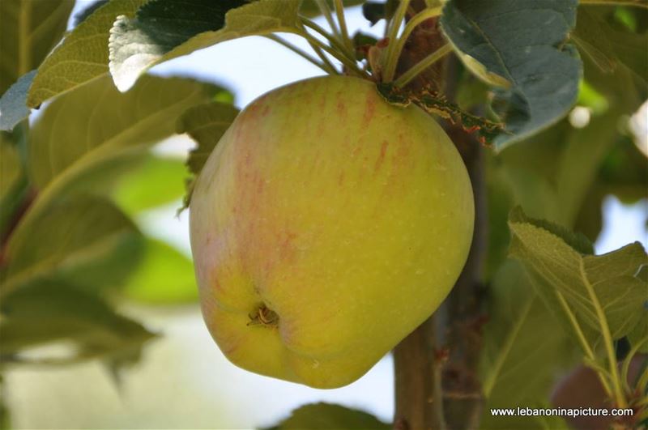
Any idea how far the leaf stem located at (606, 339) is from the apple located at (326, 229)?
Answer:
11.4 cm
Any idea how far the sunlit leaf located at (101, 135) is from the point at (609, 366)?
Answer:
18.5 cm
Any idea how far the point at (45, 203) is from the point at (14, 34)?
Answer:
6.8 cm
Where along the depth axis is the apple located at (326, 229), counting from the camera?
Answer:
34.1 cm
Say the depth of the sunlit leaf located at (101, 135).
Answer:
49.6 cm
So how far away from us is the leaf stem located at (606, 339) in this picture?
Answer:
41.7 cm
